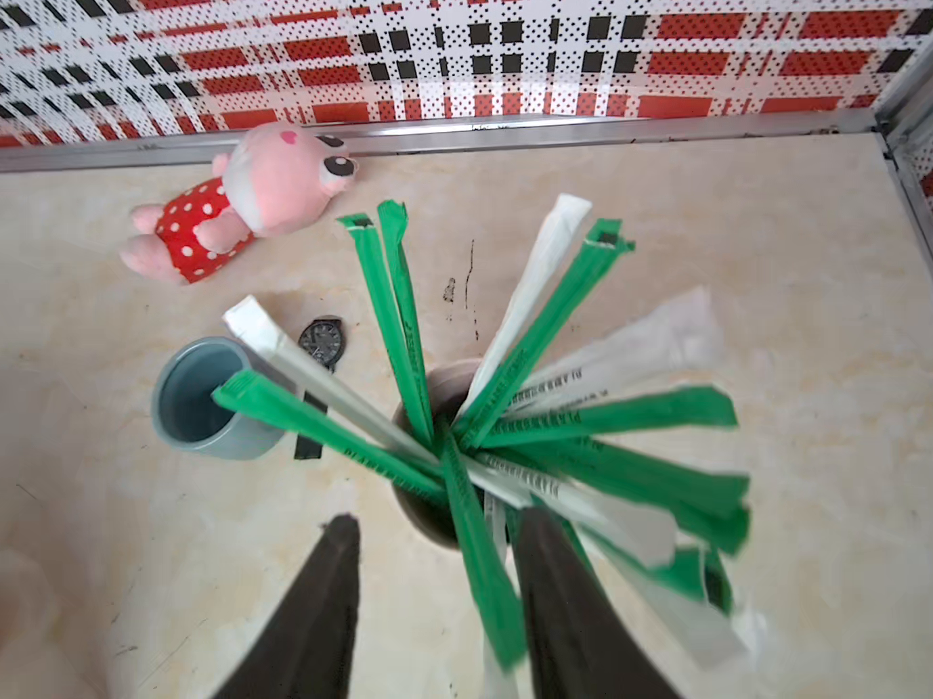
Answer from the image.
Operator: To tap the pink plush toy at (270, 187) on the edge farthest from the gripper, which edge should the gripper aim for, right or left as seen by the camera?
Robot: left
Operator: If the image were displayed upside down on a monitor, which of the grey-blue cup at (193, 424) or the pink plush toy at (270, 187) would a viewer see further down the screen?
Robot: the pink plush toy
